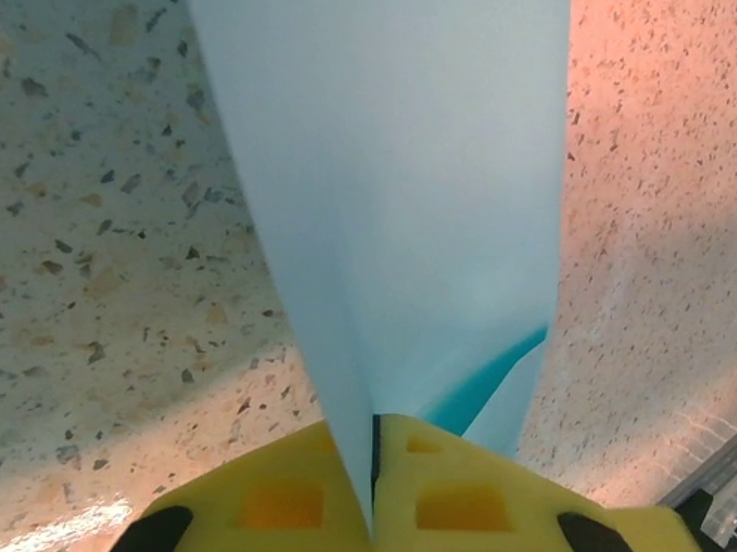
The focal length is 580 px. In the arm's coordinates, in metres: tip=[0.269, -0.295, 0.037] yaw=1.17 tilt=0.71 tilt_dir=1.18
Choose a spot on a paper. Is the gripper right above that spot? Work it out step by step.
Paper: pixel (383, 143)
Going straight down, the gripper lands at: (283, 361)
Error right in the picture ≈ 0.027 m
Error up in the picture ≈ 0.037 m
Picture right, in the arm's axes = (cos(yaw), sin(yaw)) = (cos(1.17), sin(1.17)) = (0.390, 0.921)
Picture up, in the arm's axes = (-sin(yaw), cos(yaw)) = (-0.921, 0.390)
Move = error right × picture right + error up × picture up = 0.027 × (0.390, 0.921) + 0.037 × (-0.921, 0.390) = (-0.024, 0.039) m
New position = tip + move = (0.269, -0.295) + (-0.024, 0.039) = (0.245, -0.256) m
Length of the move = √((-0.024)² + 0.039²) = 0.046 m
Lined up (within 0.02 m)? 0.046 ≥ 0.02, so no
